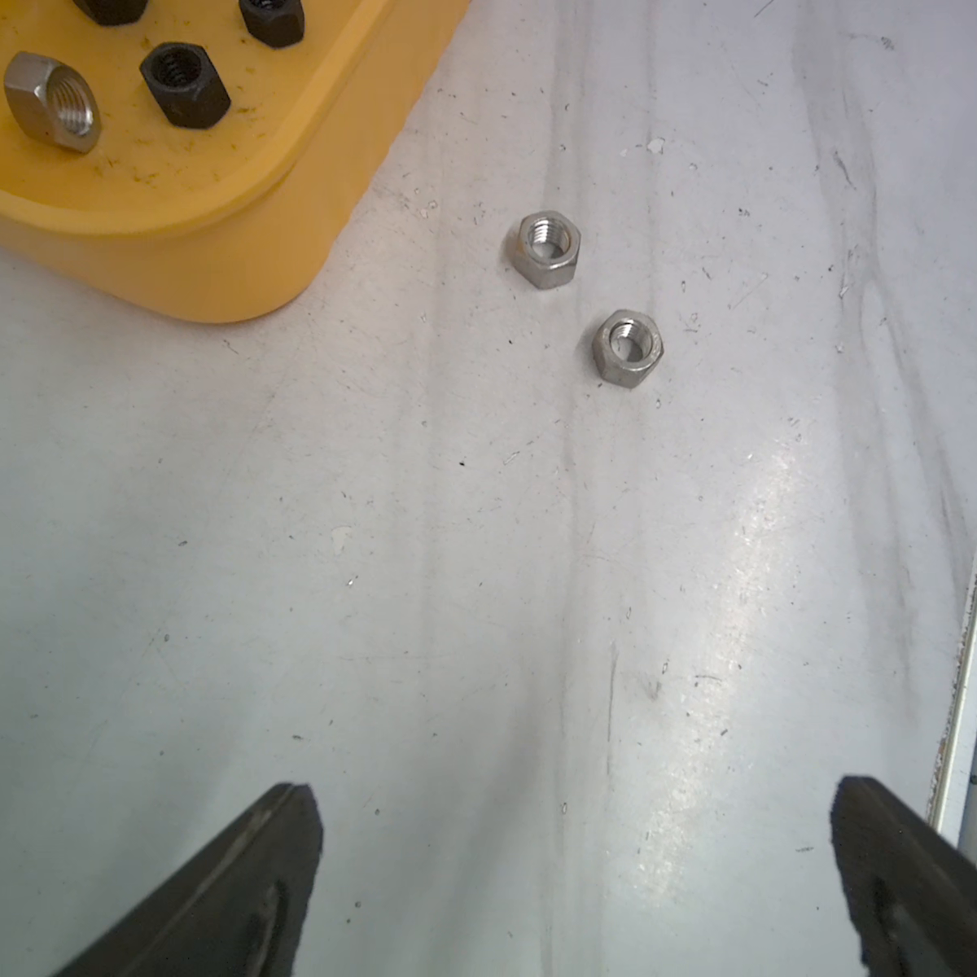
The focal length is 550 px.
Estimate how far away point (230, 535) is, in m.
0.177
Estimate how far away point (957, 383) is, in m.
0.237
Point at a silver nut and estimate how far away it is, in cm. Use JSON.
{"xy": [52, 99], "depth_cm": 18.0}
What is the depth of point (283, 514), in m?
0.181
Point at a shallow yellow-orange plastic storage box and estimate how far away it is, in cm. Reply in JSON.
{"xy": [199, 221], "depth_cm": 13.3}
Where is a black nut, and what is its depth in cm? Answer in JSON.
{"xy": [187, 89], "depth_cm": 19.0}
